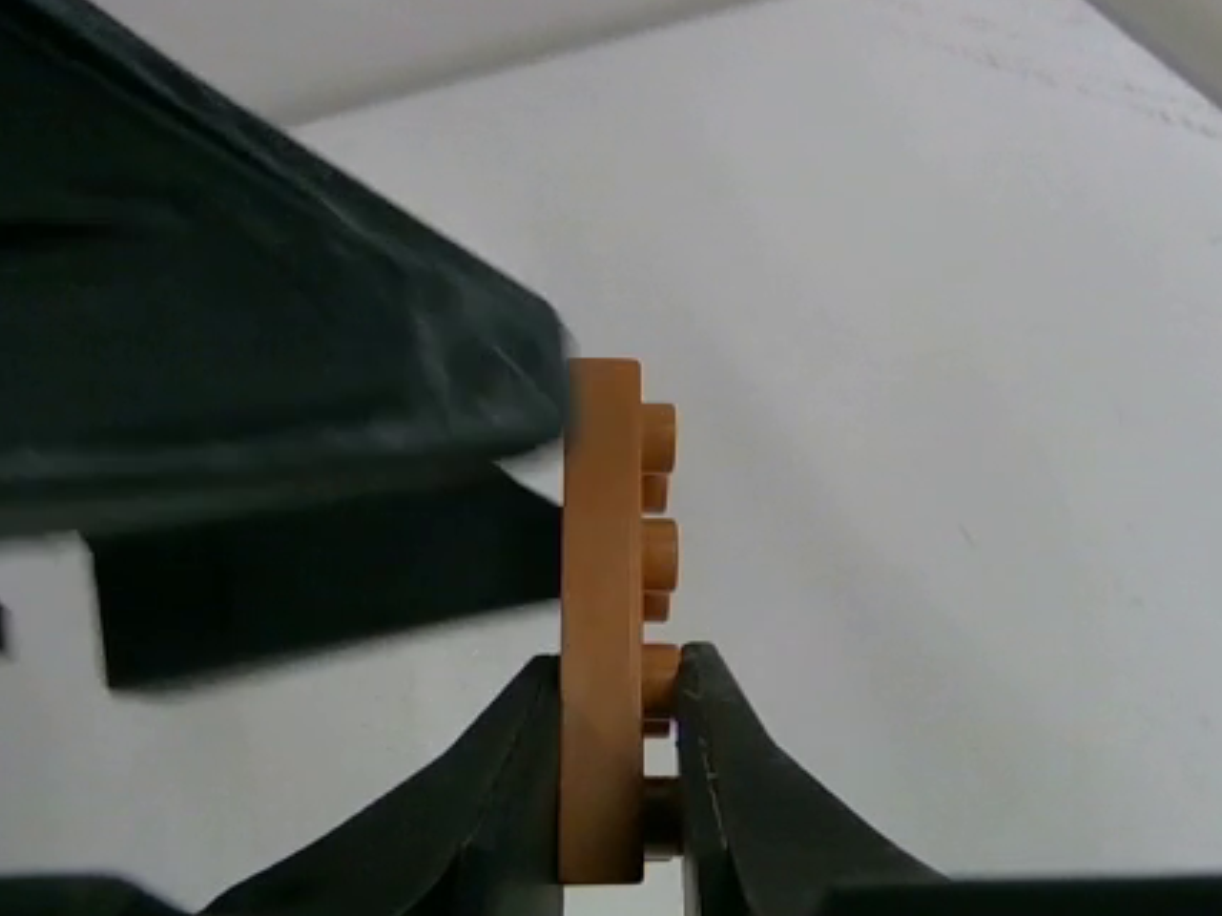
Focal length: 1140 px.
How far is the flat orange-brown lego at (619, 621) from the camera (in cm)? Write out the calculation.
Physical size ≈ 6.3 cm
Opposite edges: (619, 359), (619, 883)
Apparent size = 883 − 359 = 524 px
Distance = focal length × physical size ÷ apparent size = 1140 × 6.3 ÷ 524 = 13.7 cm
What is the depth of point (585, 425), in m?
0.14
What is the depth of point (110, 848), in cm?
38.7
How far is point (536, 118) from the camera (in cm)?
62.4
